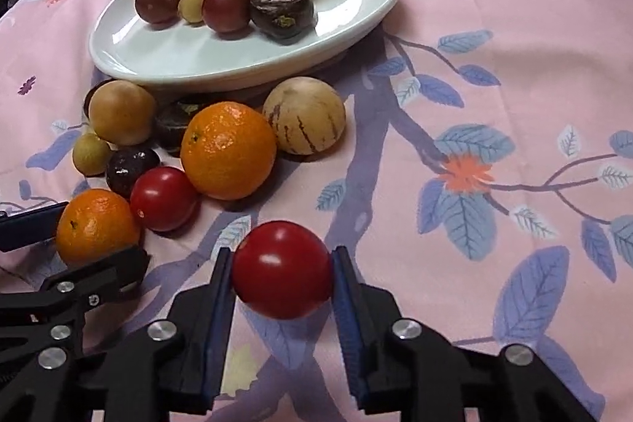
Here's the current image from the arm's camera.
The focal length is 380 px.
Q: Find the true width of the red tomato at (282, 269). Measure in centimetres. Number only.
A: 3.1
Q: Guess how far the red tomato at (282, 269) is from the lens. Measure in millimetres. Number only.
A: 105
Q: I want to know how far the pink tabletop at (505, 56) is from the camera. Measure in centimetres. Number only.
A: 21.0
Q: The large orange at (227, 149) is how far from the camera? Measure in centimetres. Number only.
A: 16.4
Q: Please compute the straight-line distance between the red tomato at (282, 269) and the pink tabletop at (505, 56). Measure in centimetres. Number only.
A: 20.5
